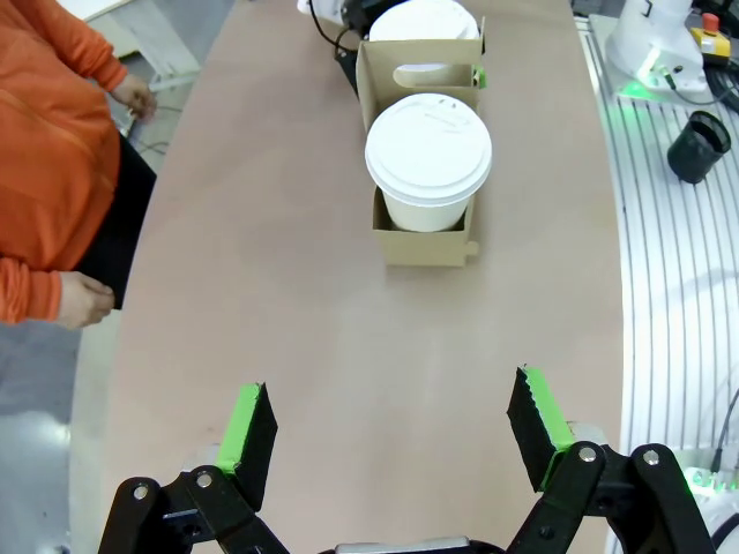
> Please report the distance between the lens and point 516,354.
Point 516,354 sits about 398 millimeters away.
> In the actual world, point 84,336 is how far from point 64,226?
Estimated: 1480 millimeters.
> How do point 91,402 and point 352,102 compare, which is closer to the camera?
Point 352,102, I think.
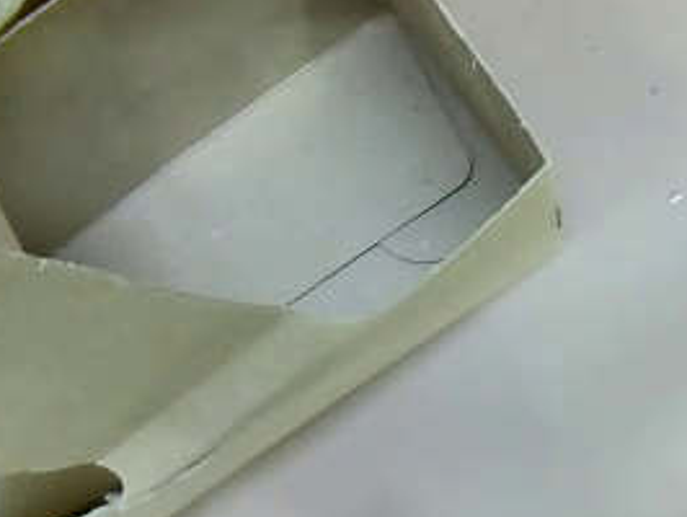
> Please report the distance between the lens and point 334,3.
Point 334,3 sits about 246 millimeters away.
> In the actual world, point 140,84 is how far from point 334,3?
Estimated: 56 millimeters.
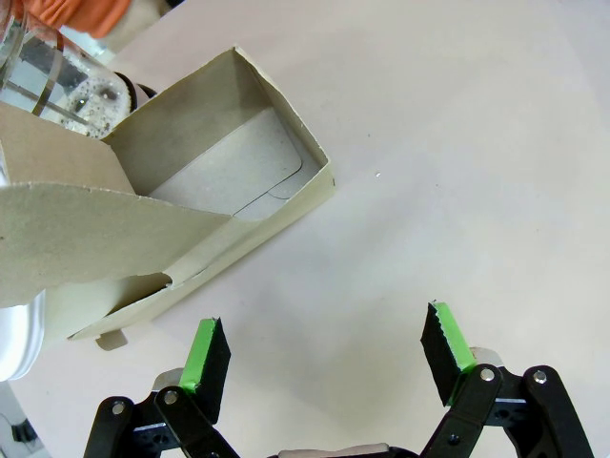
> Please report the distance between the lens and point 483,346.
Point 483,346 sits about 221 millimeters away.
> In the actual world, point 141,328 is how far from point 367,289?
Estimated: 187 millimeters.
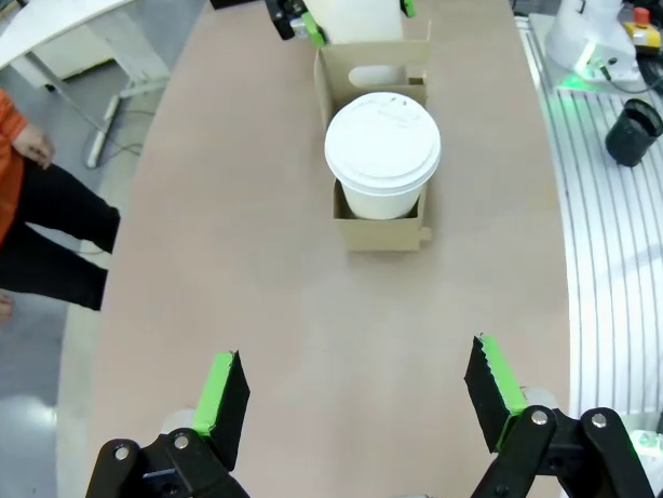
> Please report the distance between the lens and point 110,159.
Point 110,159 sits about 1799 millimeters away.
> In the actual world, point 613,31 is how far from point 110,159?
Estimated: 2127 millimeters.
